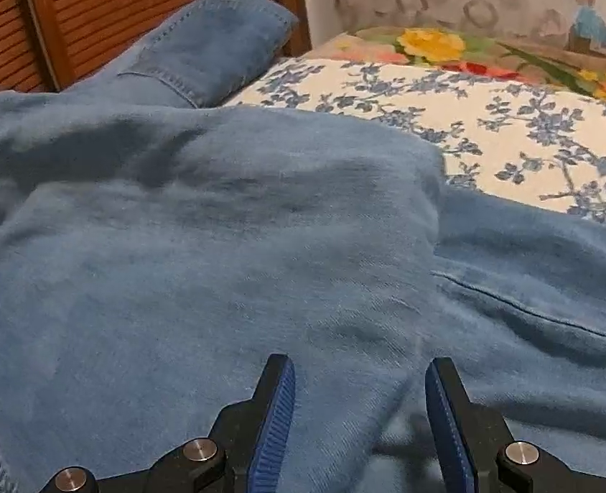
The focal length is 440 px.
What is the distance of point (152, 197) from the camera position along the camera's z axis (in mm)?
195

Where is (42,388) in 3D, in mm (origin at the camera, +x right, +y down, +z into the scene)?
(-104, 54, 145)

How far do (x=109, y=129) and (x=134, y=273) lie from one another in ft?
0.247

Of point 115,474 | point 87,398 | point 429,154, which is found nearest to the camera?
point 115,474

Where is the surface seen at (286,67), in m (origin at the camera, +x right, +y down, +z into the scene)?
(-0.019, -0.171, 0.403)

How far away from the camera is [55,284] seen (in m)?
0.183

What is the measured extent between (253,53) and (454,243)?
279 mm

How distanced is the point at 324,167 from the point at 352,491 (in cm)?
11.0

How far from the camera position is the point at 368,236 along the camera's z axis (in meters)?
0.146

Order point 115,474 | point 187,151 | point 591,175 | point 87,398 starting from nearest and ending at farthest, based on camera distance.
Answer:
1. point 115,474
2. point 87,398
3. point 187,151
4. point 591,175

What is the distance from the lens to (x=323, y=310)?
0.136 meters

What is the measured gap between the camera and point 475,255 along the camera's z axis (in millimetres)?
175

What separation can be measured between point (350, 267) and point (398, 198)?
0.093ft

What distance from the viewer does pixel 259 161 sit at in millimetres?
171

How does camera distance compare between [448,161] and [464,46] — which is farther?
[464,46]

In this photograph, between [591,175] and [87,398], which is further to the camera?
[591,175]

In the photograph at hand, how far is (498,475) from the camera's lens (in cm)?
6.8

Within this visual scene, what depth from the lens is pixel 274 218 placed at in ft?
0.535

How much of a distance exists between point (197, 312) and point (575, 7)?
2.007 meters

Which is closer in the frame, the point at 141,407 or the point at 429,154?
the point at 141,407

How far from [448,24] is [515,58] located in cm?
91.5

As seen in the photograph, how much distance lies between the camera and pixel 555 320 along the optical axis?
0.138 metres

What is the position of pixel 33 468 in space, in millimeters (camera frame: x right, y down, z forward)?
(-93, 72, 114)
